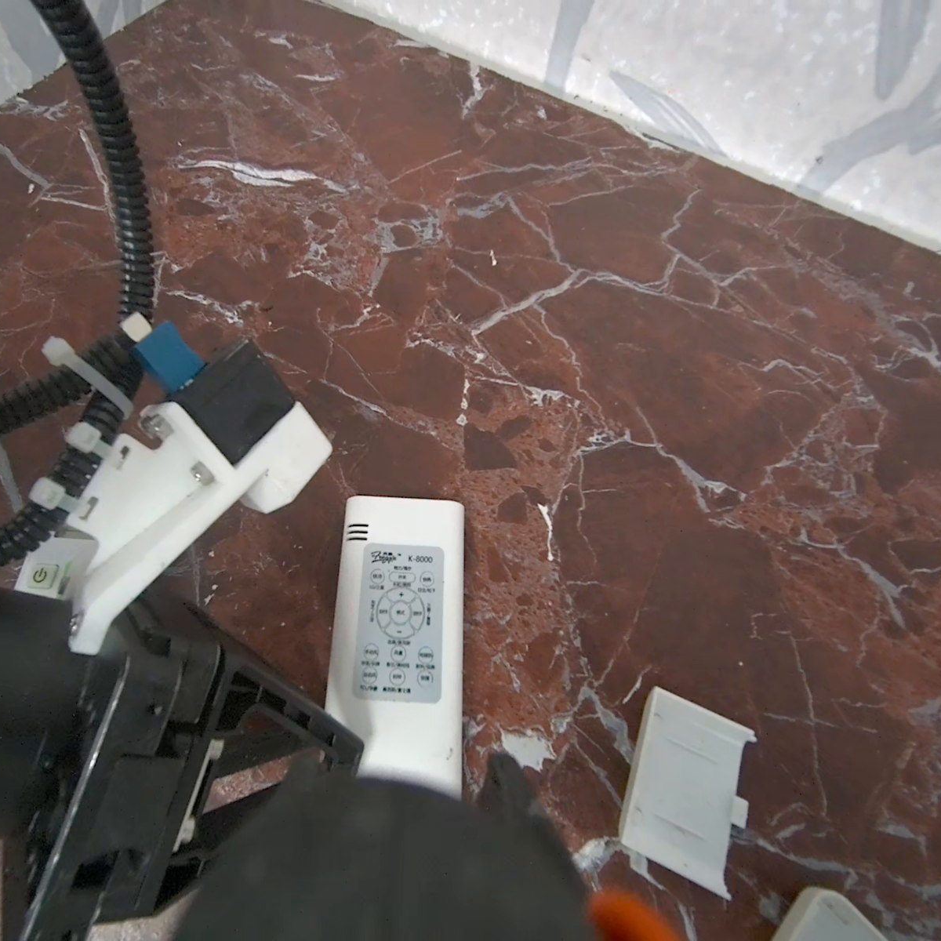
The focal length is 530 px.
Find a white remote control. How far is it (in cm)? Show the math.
Position in the image: (397, 622)
Endpoints: (333, 646), (461, 646)
Size in the image = 461 - 333 = 128 px
Actual size ≈ 5.3 cm
Distance from the camera = focal length · actual size / size in the image = 530 · 5.3 / 128 = 21.9 cm
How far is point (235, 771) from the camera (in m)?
0.19
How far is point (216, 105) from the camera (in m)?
0.41
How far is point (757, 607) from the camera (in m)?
0.24
